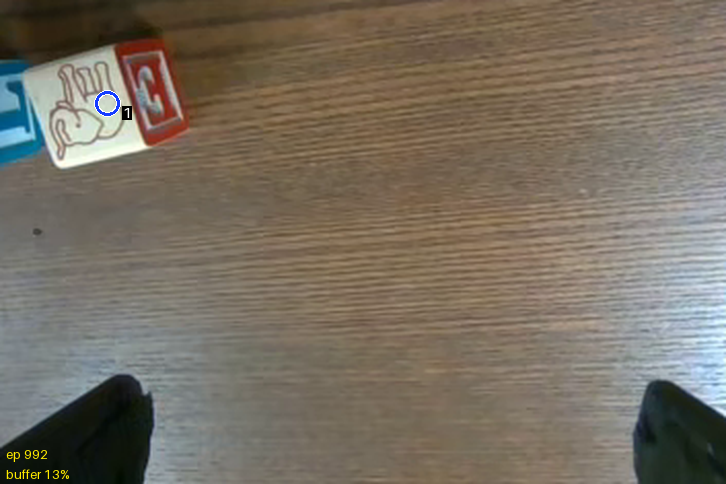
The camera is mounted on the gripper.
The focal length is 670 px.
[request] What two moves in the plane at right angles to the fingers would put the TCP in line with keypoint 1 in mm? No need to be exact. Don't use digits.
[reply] Seventy-nine millimetres left / ten millimetres up.
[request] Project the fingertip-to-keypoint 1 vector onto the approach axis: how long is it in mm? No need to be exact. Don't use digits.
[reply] One hundred four millimetres.
